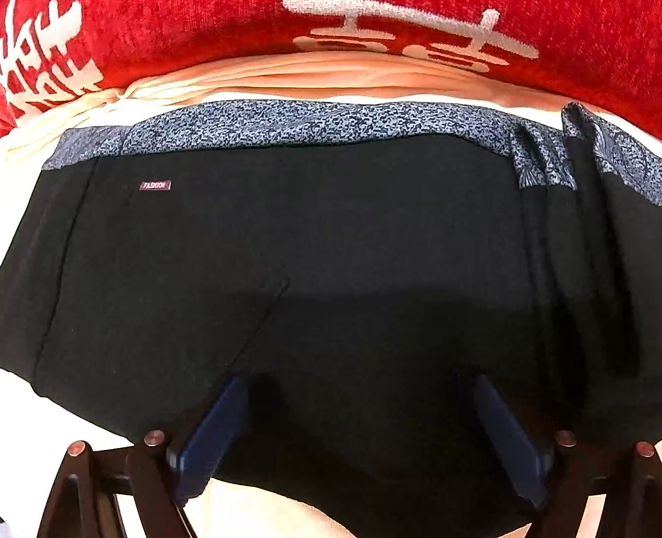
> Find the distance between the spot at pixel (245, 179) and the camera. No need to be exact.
0.14 metres
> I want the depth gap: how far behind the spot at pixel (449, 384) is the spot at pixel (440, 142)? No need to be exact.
0.03 metres
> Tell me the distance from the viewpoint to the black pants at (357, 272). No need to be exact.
0.12 metres
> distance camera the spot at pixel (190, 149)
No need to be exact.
0.15 metres
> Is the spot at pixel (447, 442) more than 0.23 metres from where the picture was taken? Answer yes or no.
No
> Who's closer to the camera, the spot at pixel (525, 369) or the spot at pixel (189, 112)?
The spot at pixel (525, 369)
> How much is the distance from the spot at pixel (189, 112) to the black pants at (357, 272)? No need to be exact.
0.13 metres
